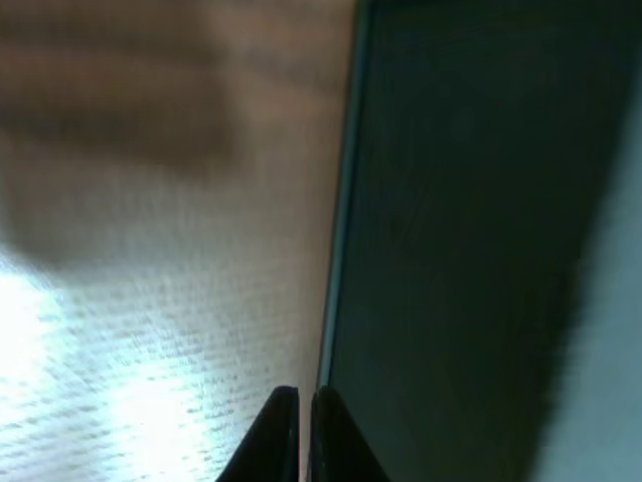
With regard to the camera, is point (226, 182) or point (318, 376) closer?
point (226, 182)

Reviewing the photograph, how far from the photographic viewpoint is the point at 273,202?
0.447 ft

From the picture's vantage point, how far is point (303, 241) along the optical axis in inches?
5.71

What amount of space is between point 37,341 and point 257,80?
0.088 meters

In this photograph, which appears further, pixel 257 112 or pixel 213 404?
pixel 213 404

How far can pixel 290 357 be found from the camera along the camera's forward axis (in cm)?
15.8

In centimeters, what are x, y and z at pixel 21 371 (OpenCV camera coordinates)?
(-7.8, 3.4, 12.0)

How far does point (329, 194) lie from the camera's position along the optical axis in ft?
0.472

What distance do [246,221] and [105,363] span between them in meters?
0.056

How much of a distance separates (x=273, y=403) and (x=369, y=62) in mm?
92

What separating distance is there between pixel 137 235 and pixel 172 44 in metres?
0.048

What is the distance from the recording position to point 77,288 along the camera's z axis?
11.9 centimetres

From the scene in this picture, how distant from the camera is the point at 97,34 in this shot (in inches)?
4.08

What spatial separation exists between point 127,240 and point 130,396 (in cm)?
4.8

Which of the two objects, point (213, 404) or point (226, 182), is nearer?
point (226, 182)

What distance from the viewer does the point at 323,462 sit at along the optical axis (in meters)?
0.065

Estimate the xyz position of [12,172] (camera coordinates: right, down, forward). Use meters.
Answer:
(-0.070, -0.016, 0.105)

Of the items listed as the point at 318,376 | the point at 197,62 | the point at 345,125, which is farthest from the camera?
the point at 318,376

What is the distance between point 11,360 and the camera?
11.8 centimetres

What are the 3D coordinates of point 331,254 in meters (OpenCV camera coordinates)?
(0.003, 0.004, 0.150)

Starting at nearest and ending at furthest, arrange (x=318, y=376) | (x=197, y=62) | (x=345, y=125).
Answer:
(x=197, y=62)
(x=345, y=125)
(x=318, y=376)

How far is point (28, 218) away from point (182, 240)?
0.122 feet

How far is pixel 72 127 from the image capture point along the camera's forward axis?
10.7cm
